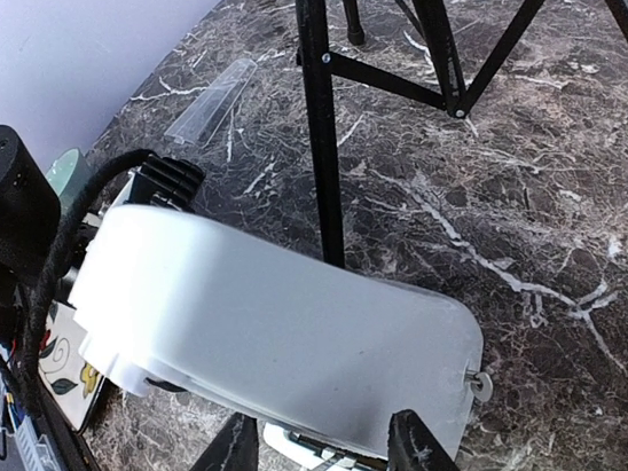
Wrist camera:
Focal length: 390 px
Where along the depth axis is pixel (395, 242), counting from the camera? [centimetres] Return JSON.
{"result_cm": 26.8}
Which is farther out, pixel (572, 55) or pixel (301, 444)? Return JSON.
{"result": "pixel (572, 55)"}
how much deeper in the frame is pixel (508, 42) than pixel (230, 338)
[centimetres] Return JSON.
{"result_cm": 13.6}
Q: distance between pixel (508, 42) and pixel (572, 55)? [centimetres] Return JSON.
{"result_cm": 12.5}
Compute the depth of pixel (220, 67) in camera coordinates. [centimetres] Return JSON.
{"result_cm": 50.5}
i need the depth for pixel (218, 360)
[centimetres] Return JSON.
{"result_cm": 6.7}
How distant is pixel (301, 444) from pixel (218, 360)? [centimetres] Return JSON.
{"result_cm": 13.1}
